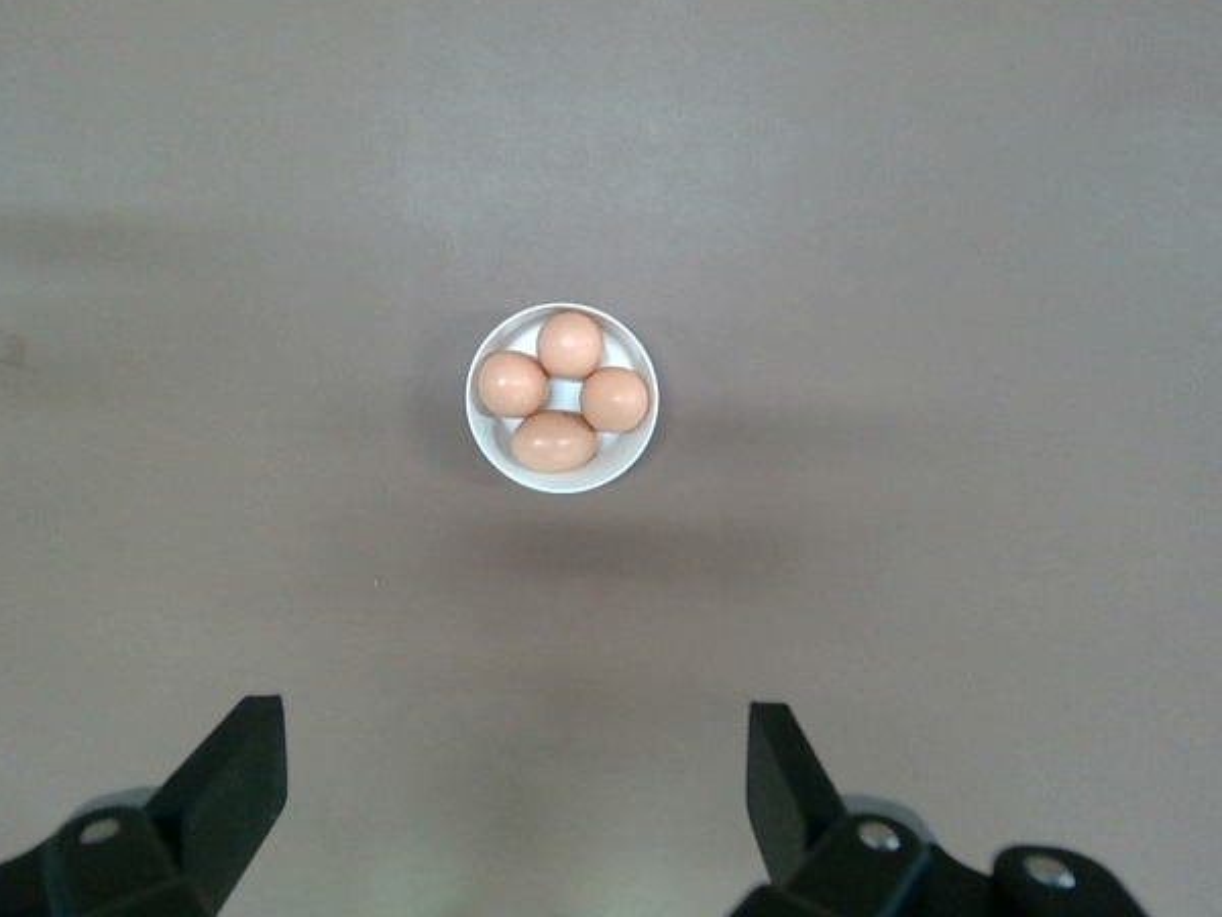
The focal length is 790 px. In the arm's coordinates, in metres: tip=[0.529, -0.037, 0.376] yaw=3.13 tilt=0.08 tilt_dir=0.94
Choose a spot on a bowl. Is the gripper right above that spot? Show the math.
Bowl: pixel (565, 398)
Spot straight below the gripper: (576, 431)
Offset right in the picture ≈ -0.008 m
Offset up in the picture ≈ 0.016 m
Picture right, in the arm's axes = (cos(yaw), sin(yaw)) = (cos(3.13), sin(3.13)) = (-1.000, 0.012)
Picture up, in the arm's axes = (-sin(yaw), cos(yaw)) = (-0.012, -1.000)
Move = offset right × picture right + offset up × picture up = -0.008 × (-1.000, 0.012) + 0.016 × (-0.012, -1.000) = (0.008, -0.016) m
New position = tip + move = (0.529, -0.037) + (0.008, -0.016) = (0.537, -0.053) m
Distance to move = √(0.008² + (-0.016)²) = 0.018 m
Lined up (within 0.02 m)? 0.018 < 0.02, so yes
